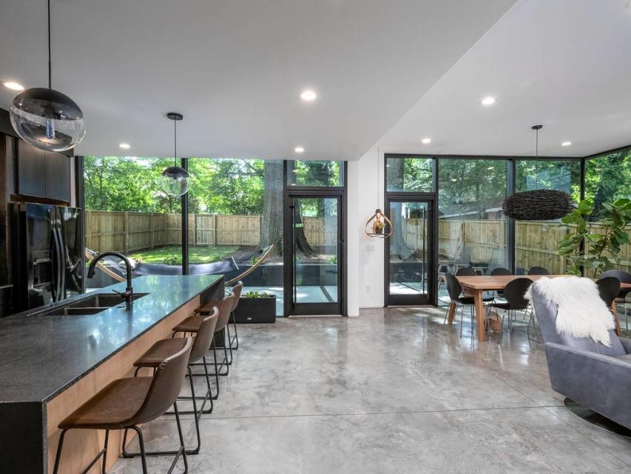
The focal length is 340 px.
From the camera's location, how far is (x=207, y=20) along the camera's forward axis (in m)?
1.70

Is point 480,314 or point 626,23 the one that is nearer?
point 626,23

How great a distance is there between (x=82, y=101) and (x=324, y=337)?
11.2 ft

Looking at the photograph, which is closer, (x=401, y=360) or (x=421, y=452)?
(x=421, y=452)

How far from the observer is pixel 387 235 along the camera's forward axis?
5571 mm

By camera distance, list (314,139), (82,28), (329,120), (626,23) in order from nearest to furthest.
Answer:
(82,28)
(626,23)
(329,120)
(314,139)

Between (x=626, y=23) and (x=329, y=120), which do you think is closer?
(x=626, y=23)

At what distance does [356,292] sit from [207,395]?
9.64ft

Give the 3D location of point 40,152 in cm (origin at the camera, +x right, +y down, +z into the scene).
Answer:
(-292, -90, 351)

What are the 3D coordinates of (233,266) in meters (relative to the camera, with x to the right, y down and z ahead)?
(-1.25, 0.46, 5.11)

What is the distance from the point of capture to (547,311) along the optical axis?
263cm

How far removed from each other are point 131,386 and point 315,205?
3.87 metres

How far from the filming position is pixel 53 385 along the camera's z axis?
1053mm

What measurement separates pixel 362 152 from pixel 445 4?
3.08 m

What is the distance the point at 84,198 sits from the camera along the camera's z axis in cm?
489

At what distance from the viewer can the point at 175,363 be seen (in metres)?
1.35

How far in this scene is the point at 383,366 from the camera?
3.28 meters

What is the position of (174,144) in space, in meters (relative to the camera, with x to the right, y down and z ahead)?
(-1.74, -1.14, 4.14)

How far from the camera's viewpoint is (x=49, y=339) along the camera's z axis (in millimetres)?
1475

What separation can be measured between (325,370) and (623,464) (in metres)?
2.05

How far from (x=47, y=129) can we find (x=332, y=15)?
57.2 inches

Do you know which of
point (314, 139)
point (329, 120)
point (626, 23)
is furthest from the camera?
point (314, 139)

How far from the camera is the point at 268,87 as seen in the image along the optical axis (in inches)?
98.5
